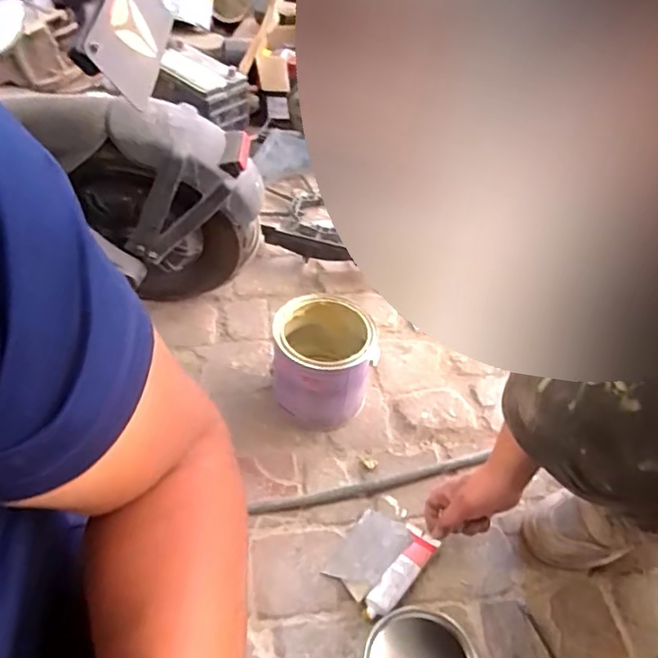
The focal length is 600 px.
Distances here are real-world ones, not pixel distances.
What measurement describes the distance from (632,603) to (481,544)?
0.698 ft

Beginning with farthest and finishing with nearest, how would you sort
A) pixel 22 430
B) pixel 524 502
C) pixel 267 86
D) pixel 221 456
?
pixel 267 86 > pixel 524 502 > pixel 221 456 > pixel 22 430

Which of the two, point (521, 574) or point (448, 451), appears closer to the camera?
point (521, 574)

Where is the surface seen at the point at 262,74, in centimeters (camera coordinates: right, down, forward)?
(-17.0, -64.3, 154.9)

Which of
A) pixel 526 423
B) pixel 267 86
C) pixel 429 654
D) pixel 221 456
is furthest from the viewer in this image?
pixel 267 86

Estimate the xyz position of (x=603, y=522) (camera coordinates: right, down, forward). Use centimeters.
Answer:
(37.8, 26.7, 81.5)

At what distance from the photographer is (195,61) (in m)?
1.442

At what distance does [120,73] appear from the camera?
2.268 feet

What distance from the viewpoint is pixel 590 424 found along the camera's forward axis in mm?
535

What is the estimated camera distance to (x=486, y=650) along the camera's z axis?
75.8 cm

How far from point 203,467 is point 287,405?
2.077 feet

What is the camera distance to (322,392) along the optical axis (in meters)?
0.960

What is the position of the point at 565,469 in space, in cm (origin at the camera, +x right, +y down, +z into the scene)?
(23.1, 13.8, 58.1)

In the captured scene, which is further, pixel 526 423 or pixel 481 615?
pixel 481 615

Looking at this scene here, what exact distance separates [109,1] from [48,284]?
0.615 m

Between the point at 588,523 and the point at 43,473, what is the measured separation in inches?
30.61

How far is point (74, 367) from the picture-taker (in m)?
0.240

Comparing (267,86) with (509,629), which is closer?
(509,629)

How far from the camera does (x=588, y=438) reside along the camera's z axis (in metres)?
0.537

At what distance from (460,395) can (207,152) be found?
22.75 inches

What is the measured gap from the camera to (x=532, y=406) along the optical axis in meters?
0.564

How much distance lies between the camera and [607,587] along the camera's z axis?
829 millimetres

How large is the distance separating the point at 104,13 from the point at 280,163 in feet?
2.513
